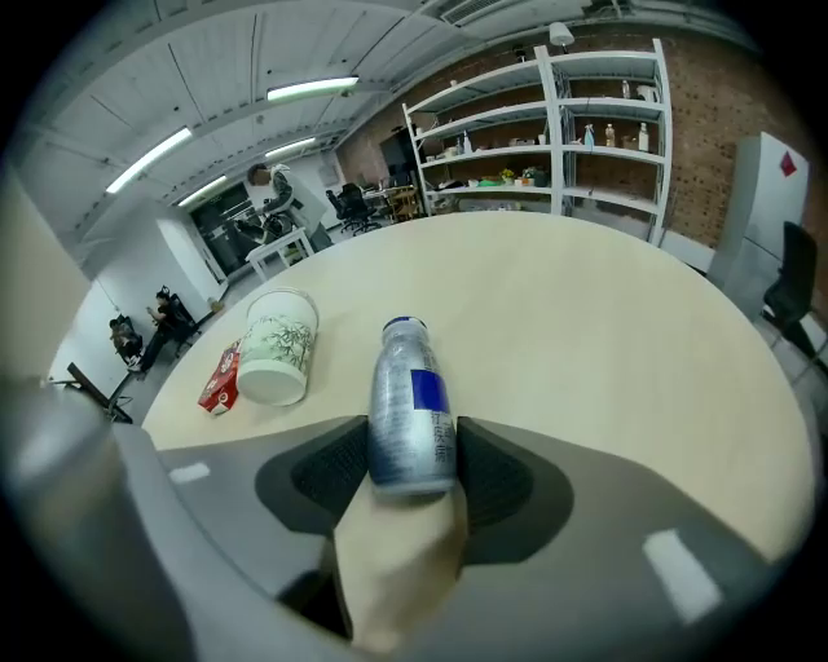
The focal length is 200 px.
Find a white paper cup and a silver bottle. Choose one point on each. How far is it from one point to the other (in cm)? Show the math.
White paper cup: pixel (280, 345), depth ≈ 13.9 cm
Silver bottle: pixel (412, 415), depth ≈ 8.8 cm
Gap across the image ≈ 11.0 cm
Depth gap = 13.9 - 8.8 = 5.1 cm
Straight-line distance = √(gap across the image² + depth gap²) = √(11.0² + 5.1²) = 12.1 cm
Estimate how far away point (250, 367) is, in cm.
11.5
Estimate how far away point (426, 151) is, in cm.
274.3
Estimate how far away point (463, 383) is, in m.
0.131
